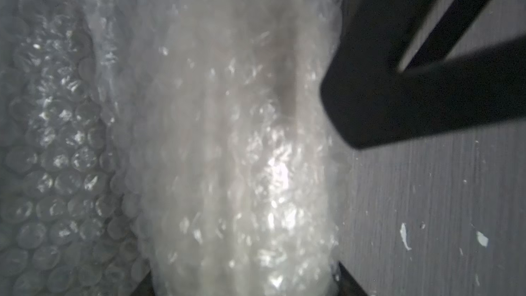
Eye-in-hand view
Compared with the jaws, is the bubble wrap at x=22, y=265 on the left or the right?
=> left
